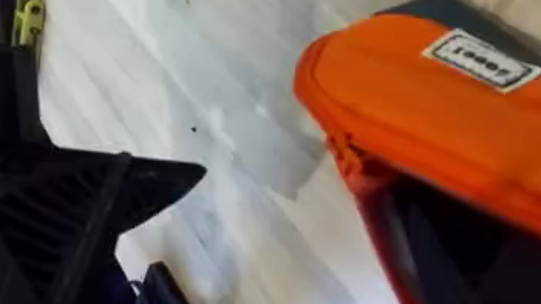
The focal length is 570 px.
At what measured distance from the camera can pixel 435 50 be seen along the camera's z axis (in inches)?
8.48

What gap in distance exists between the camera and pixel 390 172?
179 millimetres

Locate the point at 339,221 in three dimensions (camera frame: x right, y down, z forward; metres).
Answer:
(0.039, 0.039, 0.327)

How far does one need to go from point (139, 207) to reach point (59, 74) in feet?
1.310

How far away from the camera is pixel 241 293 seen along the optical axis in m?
0.410

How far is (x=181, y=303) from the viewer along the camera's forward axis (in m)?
0.469

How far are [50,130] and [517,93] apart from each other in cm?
57.7

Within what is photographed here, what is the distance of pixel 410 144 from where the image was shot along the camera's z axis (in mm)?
175

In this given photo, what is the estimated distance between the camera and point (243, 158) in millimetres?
387

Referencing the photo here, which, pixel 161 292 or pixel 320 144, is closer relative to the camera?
pixel 320 144

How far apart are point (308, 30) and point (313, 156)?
0.244 feet

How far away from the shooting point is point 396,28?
23.1 centimetres

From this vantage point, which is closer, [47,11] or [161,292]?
[161,292]

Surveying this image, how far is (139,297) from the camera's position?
51.7 centimetres

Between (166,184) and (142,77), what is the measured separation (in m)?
0.227

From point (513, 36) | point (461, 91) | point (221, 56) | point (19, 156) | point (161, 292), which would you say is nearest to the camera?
point (461, 91)

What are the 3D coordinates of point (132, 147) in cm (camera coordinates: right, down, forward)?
(-12.6, -0.4, 51.0)

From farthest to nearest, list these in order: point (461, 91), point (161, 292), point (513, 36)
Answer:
point (161, 292), point (513, 36), point (461, 91)

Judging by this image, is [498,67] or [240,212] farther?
[240,212]

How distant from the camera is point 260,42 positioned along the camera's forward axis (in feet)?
1.167

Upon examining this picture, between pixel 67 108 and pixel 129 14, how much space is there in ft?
0.597

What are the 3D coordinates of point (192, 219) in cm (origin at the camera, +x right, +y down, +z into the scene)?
(-6.2, 5.3, 44.8)

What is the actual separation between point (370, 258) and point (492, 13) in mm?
144
